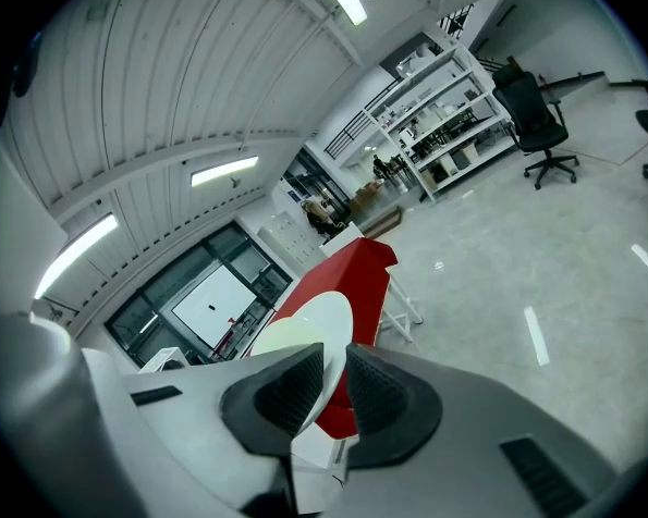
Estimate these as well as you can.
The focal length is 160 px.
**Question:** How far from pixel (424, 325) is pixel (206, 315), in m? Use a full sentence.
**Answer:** As the crow flies, pixel (206, 315) to pixel (424, 325) is 2.668 meters.

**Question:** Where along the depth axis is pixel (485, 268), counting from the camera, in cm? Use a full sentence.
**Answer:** Pixel (485, 268) has a depth from the camera of 93.7 centimeters.

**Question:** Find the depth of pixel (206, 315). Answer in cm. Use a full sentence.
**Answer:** The depth of pixel (206, 315) is 204.6 centimeters.

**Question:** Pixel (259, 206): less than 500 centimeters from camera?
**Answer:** Yes.

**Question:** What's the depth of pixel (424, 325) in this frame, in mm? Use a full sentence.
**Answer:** Pixel (424, 325) sits 1003 millimeters from the camera.

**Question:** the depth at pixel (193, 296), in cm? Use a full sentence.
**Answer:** In this image, the depth of pixel (193, 296) is roughly 203.9 centimeters.

